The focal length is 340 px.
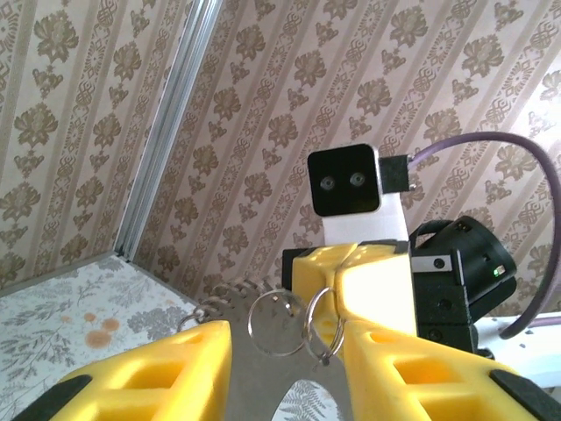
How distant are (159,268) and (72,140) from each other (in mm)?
394

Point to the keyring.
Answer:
(277, 325)

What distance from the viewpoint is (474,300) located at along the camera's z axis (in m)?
0.249

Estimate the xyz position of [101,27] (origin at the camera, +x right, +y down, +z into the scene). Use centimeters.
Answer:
(-29.3, -29.5, 54.4)

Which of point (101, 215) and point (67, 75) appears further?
point (101, 215)

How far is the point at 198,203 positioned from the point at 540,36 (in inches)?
28.89

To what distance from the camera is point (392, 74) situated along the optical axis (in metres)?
0.647

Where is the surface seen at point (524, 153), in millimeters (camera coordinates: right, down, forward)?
(433, -104, 607)

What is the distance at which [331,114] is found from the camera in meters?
0.690

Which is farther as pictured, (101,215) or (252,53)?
(101,215)

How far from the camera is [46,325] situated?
559 mm

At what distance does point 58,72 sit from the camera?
51.8cm

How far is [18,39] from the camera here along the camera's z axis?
17.72 inches

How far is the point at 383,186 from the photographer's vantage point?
0.660 ft

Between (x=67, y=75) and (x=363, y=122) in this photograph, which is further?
(x=363, y=122)

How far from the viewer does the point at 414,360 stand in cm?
7.1

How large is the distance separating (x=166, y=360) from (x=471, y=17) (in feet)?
2.416

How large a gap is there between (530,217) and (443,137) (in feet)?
0.711
